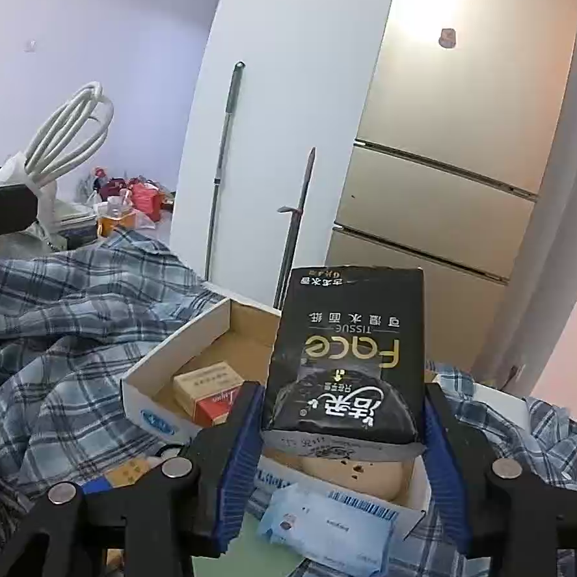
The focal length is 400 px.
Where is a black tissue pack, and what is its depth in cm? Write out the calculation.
Location: (346, 369)
Opposite edges: (271, 359), (423, 366)
Size in the image = √((423 − 271)² + (366 − 359)²) = 152 px
Real size ≈ 4.5 cm
Distance = focal length × real size ÷ size in the image = 400 × 4.5 ÷ 152 = 11.8 cm
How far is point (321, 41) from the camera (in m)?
1.427
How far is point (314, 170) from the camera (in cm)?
160.9
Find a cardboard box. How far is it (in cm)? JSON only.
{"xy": [234, 331], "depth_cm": 43.3}
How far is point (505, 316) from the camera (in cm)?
160.1
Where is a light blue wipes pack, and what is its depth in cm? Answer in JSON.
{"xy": [328, 531], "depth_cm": 20.5}
